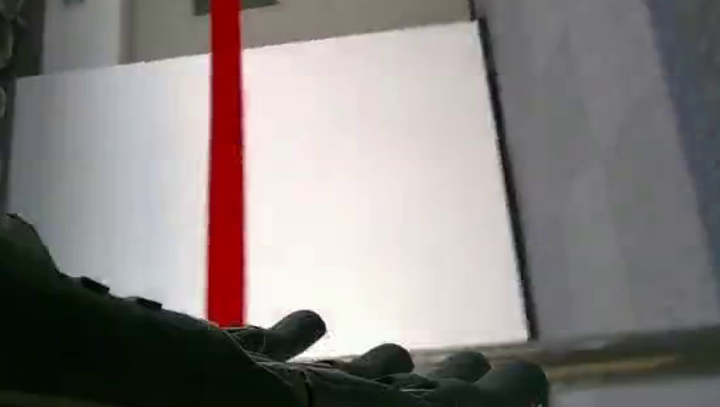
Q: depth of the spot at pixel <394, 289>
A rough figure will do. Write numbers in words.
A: Three hundred twelve centimetres.
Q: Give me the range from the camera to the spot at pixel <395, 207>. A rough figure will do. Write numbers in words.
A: Three hundred twenty-three centimetres.
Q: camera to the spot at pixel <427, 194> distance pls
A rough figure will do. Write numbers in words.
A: Three hundred twenty-three centimetres.
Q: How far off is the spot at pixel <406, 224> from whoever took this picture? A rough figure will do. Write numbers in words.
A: Three hundred twenty centimetres.
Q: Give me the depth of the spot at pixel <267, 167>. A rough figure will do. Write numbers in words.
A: Three hundred forty centimetres.
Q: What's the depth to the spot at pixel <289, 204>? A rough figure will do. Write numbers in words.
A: Three hundred thirty-three centimetres.
